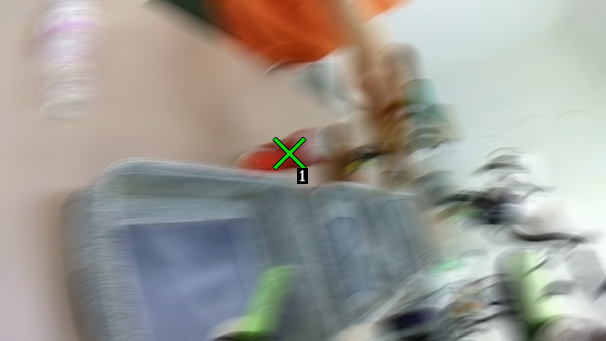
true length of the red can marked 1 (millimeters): 126
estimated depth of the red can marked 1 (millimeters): 549
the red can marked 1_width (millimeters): 44
